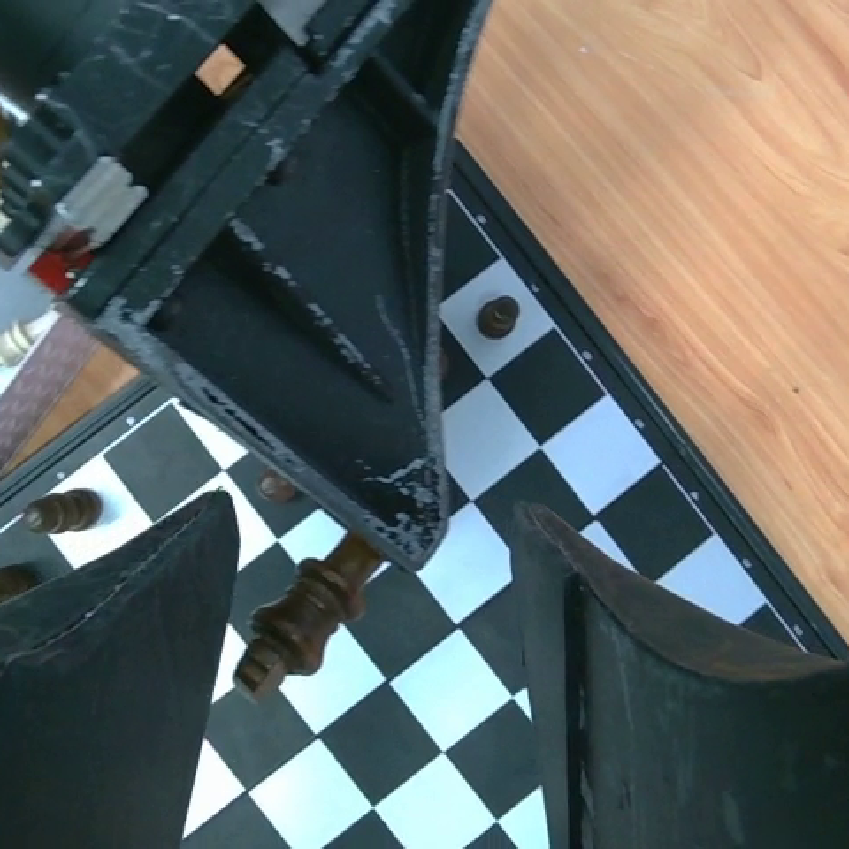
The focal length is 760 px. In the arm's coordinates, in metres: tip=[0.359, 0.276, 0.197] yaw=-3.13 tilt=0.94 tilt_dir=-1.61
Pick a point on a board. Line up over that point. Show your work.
Board: at (379, 759)
Spot straight below the gripper: (370, 511)
Offset right in the picture ≈ 0.006 m
Offset up in the picture ≈ -0.108 m
Picture right, in the arm's axes = (cos(yaw), sin(yaw)) = (cos(-3.13), sin(-3.13)) = (-1.000, -0.012)
Picture up, in the arm's axes = (-sin(yaw), cos(yaw)) = (0.012, -1.000)
Move = offset right × picture right + offset up × picture up = 0.006 × (-1.000, -0.012) + (-0.108) × (0.012, -1.000) = (-0.007, 0.108) m
Target = tip + move = (0.359, 0.276) + (-0.007, 0.108) = (0.352, 0.384) m
Length of the move = √((-0.007)² + 0.108²) = 0.108 m
Lined up before the move (within 0.02 m)? 0.108 ≥ 0.02, so no
